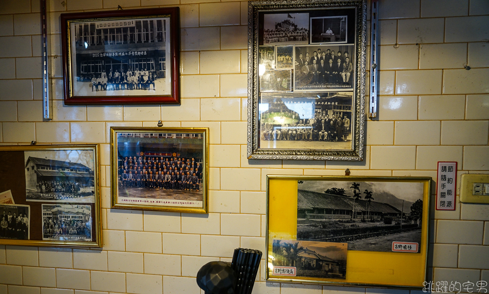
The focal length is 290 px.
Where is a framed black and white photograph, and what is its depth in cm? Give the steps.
Position in the image: (122, 56)
Edge pixels: (63, 60), (178, 53)
Apparent size = sqrt((178 - 63)^2 + (60 - 53)^2) = 115 px
Real size: about 31.0 cm
Distance = focal length * real size / apparent size = 290 * 31.0 / 115 = 78.2 cm
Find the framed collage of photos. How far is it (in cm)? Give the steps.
Position in the image: (347, 229)
Edge pixels: (267, 226), (428, 232)
Apparent size = sqrt((428 - 267)^2 + (232 - 226)^2) = 161 px
Real size: about 41.5 cm
Distance = focal length * real size / apparent size = 290 * 41.5 / 161 = 74.8 cm
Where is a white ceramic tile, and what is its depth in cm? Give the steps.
Position in the image: (418, 82)
Edge pixels: (395, 82), (444, 84)
Apparent size = sqrt((444 - 395)^2 + (84 - 82)^2) = 49 px
Real size: about 12.0 cm
Distance = focal length * real size / apparent size = 290 * 12.0 / 49 = 71.0 cm
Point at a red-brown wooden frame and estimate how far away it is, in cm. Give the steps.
Position in the image: (126, 98)
Edge pixels: (62, 63), (179, 53)
Apparent size = sqrt((179 - 62)^2 + (63 - 53)^2) = 117 px
Real size: about 31.0 cm
Distance = focal length * real size / apparent size = 290 * 31.0 / 117 = 76.8 cm
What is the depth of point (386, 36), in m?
0.732
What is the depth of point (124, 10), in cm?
77.7
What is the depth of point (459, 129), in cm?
72.4
